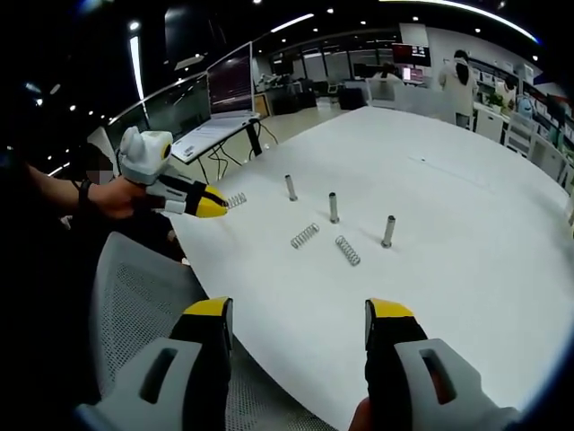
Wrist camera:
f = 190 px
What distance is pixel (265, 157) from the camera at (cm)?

About 61.2 cm.

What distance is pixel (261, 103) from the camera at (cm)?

About 432.8 cm.

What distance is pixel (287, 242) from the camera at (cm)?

About 32.1 cm.

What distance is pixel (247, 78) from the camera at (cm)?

About 42.7 cm.

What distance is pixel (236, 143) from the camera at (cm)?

About 342.4 cm.

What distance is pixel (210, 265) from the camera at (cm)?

About 31.8 cm.

